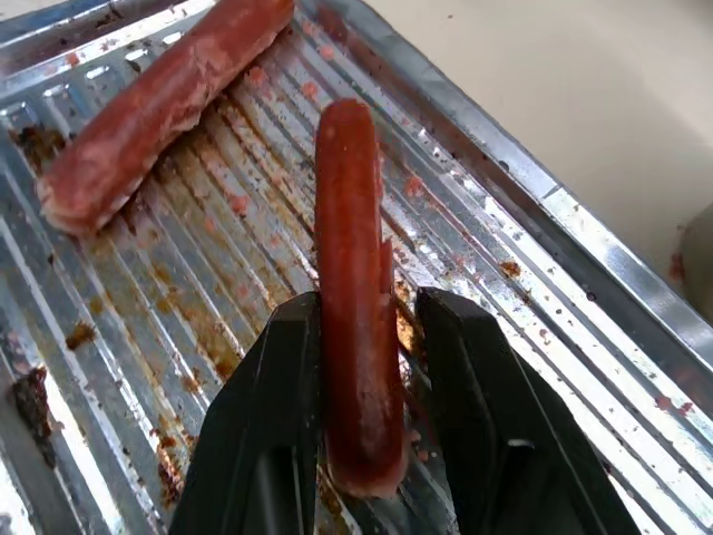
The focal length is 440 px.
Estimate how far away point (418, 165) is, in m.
0.121
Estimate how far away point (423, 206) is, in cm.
11.6
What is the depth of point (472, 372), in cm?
6.7
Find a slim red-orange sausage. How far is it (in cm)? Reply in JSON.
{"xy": [353, 301], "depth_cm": 8.7}
